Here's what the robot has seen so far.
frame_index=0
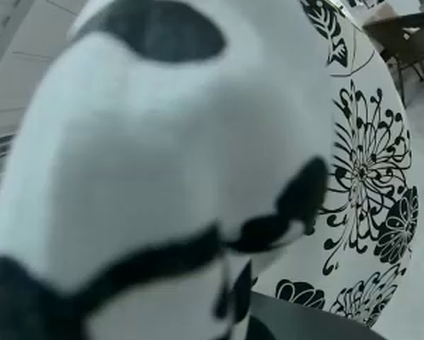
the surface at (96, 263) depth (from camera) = 0.05 m
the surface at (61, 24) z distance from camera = 1.78 m
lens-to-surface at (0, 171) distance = 2.62 m
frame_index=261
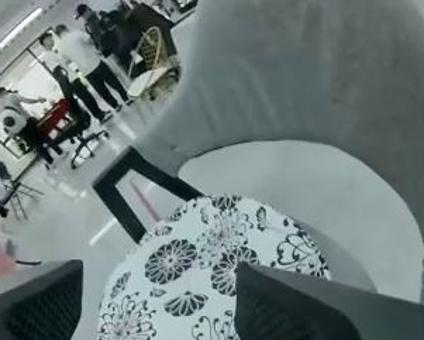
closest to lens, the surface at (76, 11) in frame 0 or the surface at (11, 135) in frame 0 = the surface at (76, 11) in frame 0
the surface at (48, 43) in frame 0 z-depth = 1.84 m
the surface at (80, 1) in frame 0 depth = 1.74 m
